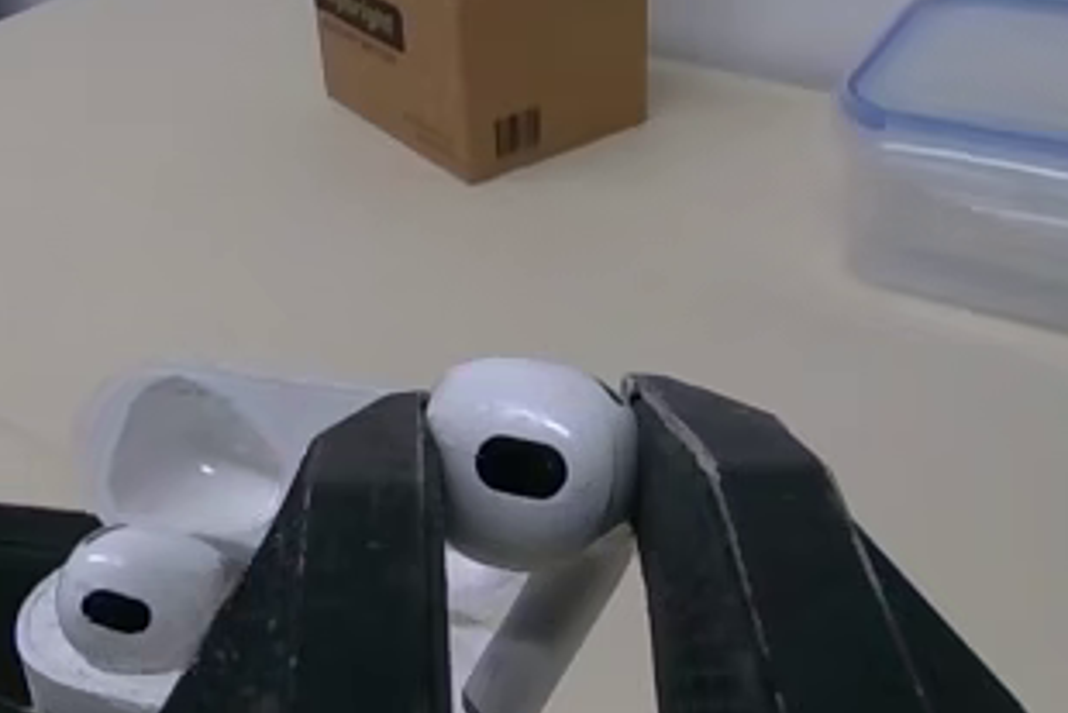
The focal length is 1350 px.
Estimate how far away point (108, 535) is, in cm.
12.5
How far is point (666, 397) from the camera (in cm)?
9.7
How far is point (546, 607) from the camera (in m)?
0.107
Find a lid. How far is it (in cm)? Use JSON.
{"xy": [942, 63], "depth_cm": 51.3}
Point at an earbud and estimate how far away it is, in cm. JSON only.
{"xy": [535, 442], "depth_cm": 9.2}
